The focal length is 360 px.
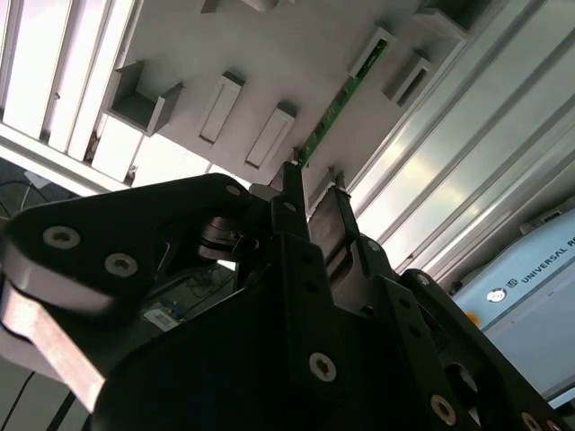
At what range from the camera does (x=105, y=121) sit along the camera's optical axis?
1.011 feet

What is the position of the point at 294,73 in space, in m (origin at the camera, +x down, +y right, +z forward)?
(-0.106, 0.006, 0.268)

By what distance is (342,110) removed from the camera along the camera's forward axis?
0.922ft

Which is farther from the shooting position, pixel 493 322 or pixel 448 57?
pixel 493 322

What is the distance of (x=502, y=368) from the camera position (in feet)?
0.307

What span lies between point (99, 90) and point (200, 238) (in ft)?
0.814

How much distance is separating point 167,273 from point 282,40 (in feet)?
0.711

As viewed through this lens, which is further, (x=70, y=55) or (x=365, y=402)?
(x=70, y=55)

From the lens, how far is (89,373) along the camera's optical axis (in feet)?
0.205

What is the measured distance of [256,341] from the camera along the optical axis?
2.89 inches

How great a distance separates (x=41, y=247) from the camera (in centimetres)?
6.7

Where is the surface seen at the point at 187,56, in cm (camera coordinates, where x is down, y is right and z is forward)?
(-11.8, -7.4, 26.6)

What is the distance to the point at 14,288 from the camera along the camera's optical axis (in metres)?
0.068

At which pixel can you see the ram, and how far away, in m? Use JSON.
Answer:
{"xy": [346, 100], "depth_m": 0.270}

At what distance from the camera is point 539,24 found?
0.250 metres

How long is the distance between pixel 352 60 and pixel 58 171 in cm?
28.2

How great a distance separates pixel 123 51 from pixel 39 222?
0.252m

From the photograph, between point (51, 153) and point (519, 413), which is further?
point (51, 153)
